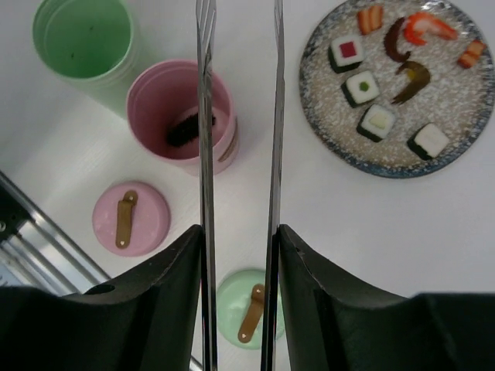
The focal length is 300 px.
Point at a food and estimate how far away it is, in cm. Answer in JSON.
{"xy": [428, 142], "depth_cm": 40.8}
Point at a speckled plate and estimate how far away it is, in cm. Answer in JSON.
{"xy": [456, 102], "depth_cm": 43.4}
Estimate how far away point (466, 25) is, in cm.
42.7
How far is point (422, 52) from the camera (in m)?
0.438
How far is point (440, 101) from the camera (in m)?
0.435
